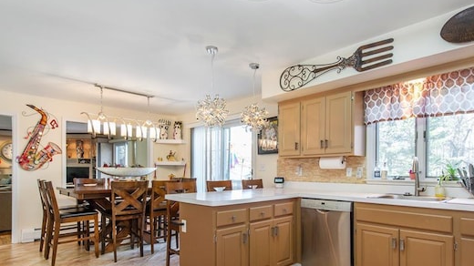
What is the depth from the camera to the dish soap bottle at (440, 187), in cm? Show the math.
Edges: (439, 177), (439, 198)
Physical size across the view ~ 20.2 cm
Apparent size = 198 - 177 = 21 px
Focal length ~ 270 px
Depth = focal length * physical size / apparent size = 270 * 20.2 / 21 = 259.7 cm
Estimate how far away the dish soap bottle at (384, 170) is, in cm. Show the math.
Edges: (385, 161), (384, 179)
Physical size across the view ~ 20.8 cm
Apparent size = sqrt((385 - 384)**2 + (179 - 161)**2) = 18 px
Depth = focal length * physical size / apparent size = 270 * 20.8 / 18 = 312.0 cm
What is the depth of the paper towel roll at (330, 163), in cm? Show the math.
Edges: (318, 163), (346, 162)
Physical size across the view ~ 34.1 cm
Apparent size = sqrt((346 - 318)**2 + (163 - 162)**2) = 28 px
Depth = focal length * physical size / apparent size = 270 * 34.1 / 28 = 328.8 cm
